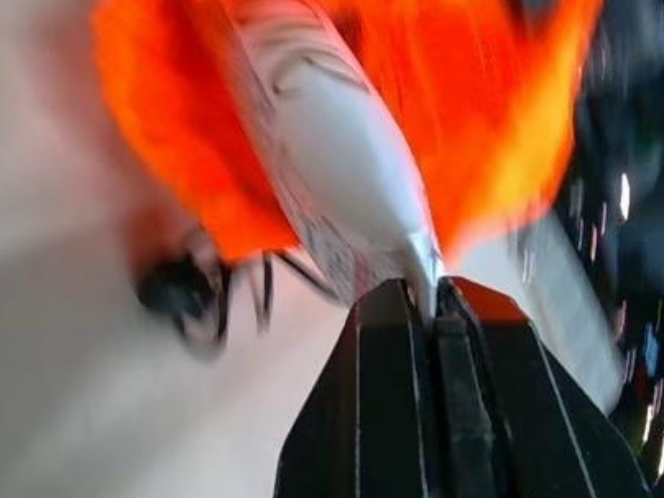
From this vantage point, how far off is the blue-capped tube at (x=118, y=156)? Not visible.
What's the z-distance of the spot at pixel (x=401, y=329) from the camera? 7.6 centimetres.
